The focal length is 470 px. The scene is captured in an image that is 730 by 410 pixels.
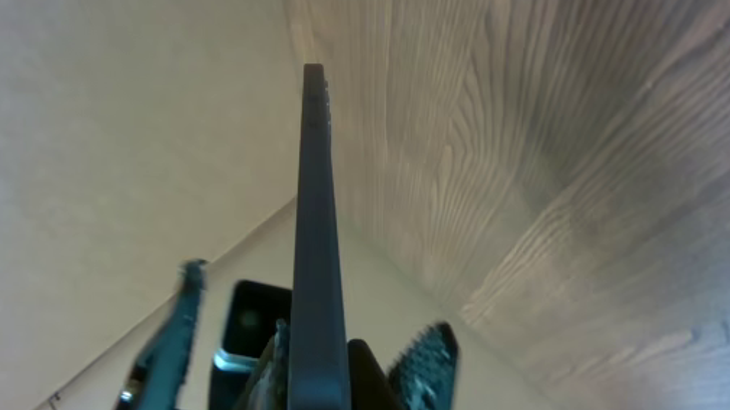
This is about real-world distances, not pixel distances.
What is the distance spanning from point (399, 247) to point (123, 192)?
474 millimetres

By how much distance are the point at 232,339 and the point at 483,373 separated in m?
0.772

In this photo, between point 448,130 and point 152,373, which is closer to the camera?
point 152,373

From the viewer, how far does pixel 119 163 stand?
20.58 inches

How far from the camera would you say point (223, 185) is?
72.1cm

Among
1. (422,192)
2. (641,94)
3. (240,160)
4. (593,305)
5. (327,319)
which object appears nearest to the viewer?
(327,319)

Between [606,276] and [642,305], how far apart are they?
1.62 inches

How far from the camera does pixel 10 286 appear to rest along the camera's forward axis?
0.527 metres

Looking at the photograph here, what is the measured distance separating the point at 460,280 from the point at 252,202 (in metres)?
0.380

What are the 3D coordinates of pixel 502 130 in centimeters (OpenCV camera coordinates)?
(12.5, -6.8, 43.5)

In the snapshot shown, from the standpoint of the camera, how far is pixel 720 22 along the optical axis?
25.4 centimetres

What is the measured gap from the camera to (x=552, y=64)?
0.344 metres

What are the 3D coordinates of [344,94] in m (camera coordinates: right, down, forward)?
(-0.027, -0.142, 0.597)

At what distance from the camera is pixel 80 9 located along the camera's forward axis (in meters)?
0.372

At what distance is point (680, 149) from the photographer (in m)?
0.323

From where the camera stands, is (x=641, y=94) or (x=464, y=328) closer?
(x=641, y=94)

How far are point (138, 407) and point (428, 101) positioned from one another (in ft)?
1.345

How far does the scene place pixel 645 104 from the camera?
12.48 inches

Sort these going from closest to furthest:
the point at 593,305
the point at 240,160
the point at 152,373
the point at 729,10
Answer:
the point at 152,373 → the point at 729,10 → the point at 593,305 → the point at 240,160

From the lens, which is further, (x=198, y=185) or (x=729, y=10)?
(x=198, y=185)

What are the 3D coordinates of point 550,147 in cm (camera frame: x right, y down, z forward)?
(15.7, -4.9, 40.7)

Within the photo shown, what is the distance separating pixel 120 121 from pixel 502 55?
38.7cm

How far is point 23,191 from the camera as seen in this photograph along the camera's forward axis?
450mm
